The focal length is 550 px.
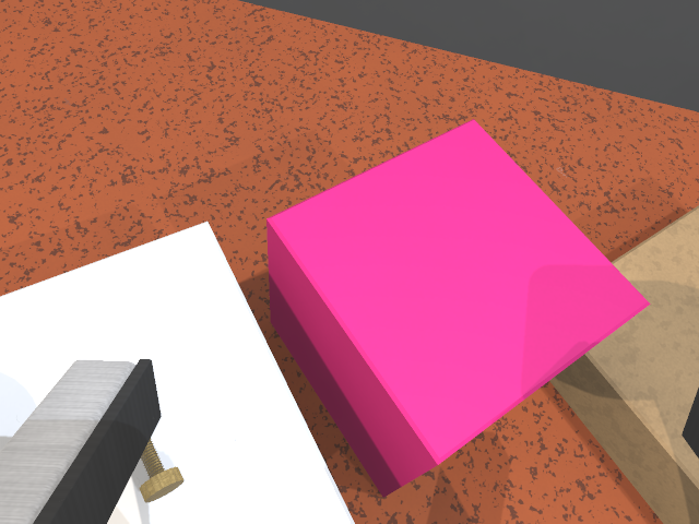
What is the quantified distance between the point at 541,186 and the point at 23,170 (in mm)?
187

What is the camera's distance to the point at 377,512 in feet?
0.486

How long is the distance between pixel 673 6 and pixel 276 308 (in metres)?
0.550

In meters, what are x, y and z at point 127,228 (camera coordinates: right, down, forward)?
(-0.074, -0.011, 0.181)

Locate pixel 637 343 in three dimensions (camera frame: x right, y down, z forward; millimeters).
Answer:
(81, 23, 153)

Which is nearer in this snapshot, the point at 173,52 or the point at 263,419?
the point at 263,419

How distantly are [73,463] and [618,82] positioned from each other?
65.9 centimetres

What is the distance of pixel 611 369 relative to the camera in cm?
14.8

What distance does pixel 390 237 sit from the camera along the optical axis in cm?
11.9

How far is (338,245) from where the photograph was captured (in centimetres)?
11.7

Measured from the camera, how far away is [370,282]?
11.3cm

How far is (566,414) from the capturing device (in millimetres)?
167

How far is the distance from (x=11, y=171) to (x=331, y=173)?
110 mm

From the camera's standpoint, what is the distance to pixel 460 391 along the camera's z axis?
10.4 cm

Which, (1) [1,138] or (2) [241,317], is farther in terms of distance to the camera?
(1) [1,138]

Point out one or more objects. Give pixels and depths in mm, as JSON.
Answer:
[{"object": "block", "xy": [436, 298], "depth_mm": 113}, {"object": "bolt", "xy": [157, 476], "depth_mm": 95}, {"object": "box", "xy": [199, 380], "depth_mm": 111}]

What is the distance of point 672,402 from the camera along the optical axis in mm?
146

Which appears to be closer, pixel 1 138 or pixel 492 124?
pixel 1 138
